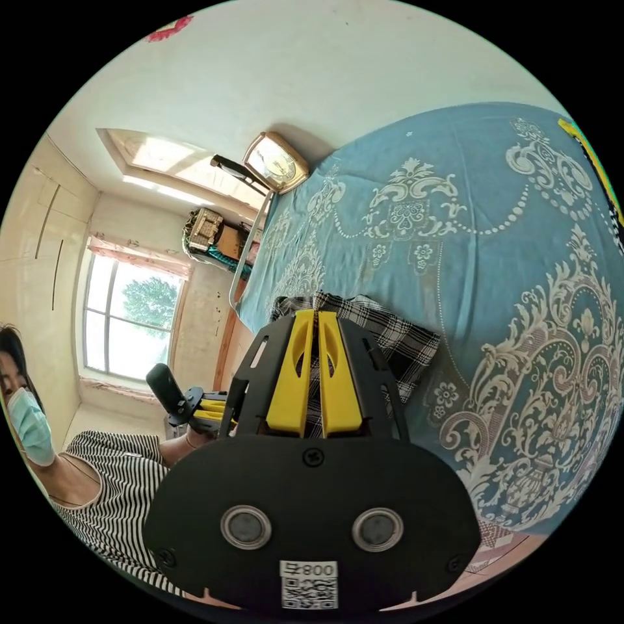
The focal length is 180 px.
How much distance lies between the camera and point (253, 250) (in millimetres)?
2561

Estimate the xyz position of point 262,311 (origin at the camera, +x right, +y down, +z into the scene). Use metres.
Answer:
(-0.292, -0.038, 0.989)

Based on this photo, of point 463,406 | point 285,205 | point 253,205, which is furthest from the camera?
point 253,205

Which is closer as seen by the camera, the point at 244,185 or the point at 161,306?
the point at 244,185

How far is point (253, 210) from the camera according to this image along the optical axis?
2196 millimetres

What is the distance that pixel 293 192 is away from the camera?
42.32 inches

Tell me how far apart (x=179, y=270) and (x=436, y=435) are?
3863mm

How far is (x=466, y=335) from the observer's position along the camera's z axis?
0.872 feet

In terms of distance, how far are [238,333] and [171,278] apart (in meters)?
1.74

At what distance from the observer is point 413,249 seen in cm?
38.8

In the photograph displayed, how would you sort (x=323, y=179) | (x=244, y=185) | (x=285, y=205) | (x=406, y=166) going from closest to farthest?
(x=406, y=166), (x=323, y=179), (x=285, y=205), (x=244, y=185)

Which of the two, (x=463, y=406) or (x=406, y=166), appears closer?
(x=463, y=406)

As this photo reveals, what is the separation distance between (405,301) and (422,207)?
266 millimetres

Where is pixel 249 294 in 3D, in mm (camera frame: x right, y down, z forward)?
(-455, -164, 1216)

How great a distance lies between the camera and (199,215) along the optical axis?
6.792 feet

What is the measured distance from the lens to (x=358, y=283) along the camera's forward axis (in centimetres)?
50.9

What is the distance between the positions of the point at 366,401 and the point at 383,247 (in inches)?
19.04

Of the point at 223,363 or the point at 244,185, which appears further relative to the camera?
the point at 223,363

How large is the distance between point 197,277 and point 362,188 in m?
3.45

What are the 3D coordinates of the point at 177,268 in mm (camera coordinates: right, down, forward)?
(-2526, -897, 2734)

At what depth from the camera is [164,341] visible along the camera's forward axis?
10.182ft

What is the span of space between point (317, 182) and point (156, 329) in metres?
4.02

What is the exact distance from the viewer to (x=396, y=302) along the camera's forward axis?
39.9 cm
